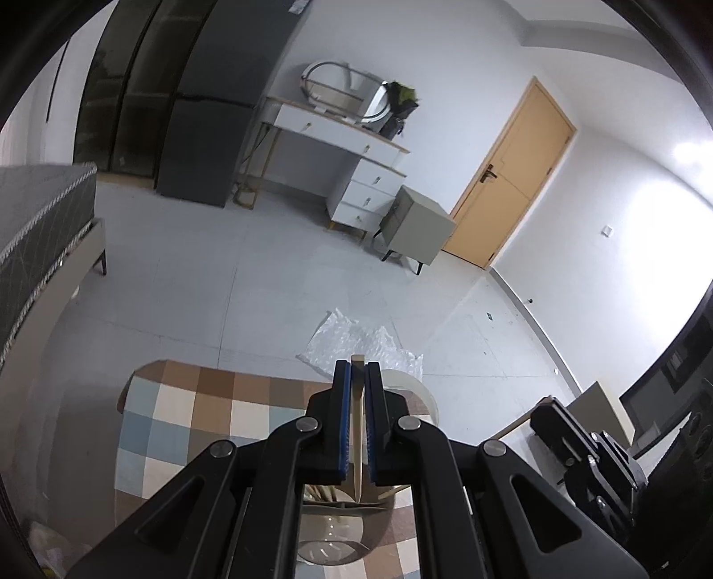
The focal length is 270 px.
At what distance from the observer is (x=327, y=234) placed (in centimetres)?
179.6

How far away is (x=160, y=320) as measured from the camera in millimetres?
766

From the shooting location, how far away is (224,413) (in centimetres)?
36.2

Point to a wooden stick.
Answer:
(358, 428)

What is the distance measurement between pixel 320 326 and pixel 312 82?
1603mm

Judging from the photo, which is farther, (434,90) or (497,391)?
(434,90)

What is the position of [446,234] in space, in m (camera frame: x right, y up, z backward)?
(0.603, 0.461, -1.720)

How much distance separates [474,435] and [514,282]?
2232 mm

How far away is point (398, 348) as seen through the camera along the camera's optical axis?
119.9cm

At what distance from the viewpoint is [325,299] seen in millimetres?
1271

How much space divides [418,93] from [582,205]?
194.2 cm

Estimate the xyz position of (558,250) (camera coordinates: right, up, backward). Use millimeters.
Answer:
(2063, 540, -2214)

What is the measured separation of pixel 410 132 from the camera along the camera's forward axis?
1790mm

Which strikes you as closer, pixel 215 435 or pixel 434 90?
pixel 215 435

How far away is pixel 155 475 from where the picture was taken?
23.6 centimetres

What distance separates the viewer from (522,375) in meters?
1.588

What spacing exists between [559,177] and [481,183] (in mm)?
1081

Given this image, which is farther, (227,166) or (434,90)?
(434,90)
